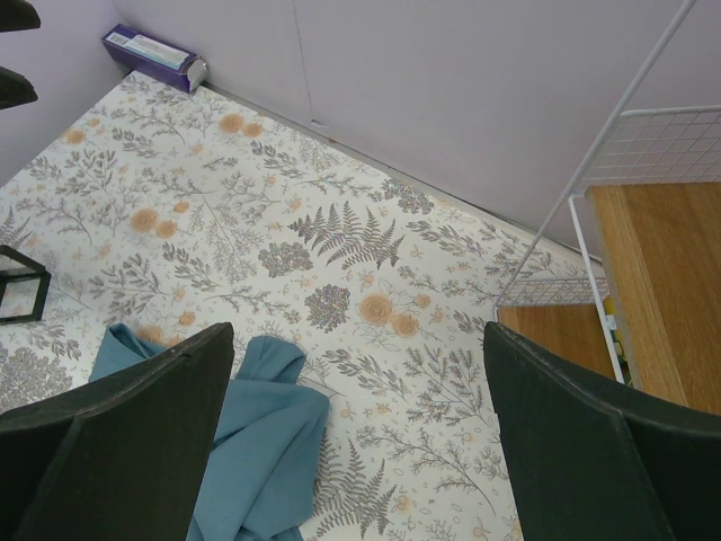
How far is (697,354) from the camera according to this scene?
0.297m

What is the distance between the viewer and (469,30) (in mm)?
378

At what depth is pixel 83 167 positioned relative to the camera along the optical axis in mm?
669

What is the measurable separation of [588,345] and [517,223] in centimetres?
17.3

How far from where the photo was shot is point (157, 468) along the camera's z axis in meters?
0.094

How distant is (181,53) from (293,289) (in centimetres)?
43.4

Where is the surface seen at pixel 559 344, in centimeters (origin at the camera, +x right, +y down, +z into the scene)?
(21.1, 7.3, 46.8)

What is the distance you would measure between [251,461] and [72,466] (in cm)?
39.5

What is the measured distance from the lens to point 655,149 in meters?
0.336

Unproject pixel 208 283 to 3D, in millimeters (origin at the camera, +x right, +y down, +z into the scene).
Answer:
(-195, 10, 570)

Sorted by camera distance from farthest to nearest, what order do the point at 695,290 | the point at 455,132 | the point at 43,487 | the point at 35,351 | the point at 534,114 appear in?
the point at 35,351
the point at 455,132
the point at 534,114
the point at 695,290
the point at 43,487

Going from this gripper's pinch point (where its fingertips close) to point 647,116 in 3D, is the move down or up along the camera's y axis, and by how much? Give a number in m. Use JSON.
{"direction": "up", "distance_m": 0.133}

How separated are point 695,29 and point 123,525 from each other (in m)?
0.398

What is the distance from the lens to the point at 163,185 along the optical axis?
2.103 feet

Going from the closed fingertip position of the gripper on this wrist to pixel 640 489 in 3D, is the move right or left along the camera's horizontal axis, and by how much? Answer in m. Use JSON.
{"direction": "right", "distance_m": 0.043}

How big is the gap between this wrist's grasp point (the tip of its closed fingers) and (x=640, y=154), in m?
0.318

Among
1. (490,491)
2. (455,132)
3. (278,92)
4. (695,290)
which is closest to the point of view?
(695,290)

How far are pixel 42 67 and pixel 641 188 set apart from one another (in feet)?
2.713

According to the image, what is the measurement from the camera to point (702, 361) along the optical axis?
0.295 meters

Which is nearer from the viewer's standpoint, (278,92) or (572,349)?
(572,349)

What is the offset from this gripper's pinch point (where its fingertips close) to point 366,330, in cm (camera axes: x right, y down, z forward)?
(0.8, 4.7, 37.8)

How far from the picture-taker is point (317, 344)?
0.526 m

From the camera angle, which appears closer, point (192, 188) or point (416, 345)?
point (416, 345)

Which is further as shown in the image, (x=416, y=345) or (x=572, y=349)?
(x=416, y=345)

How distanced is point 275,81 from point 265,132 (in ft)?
0.263

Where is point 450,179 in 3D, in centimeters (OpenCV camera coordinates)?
(11.3, -12.1, 55.9)

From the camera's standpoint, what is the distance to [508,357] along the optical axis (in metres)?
0.124
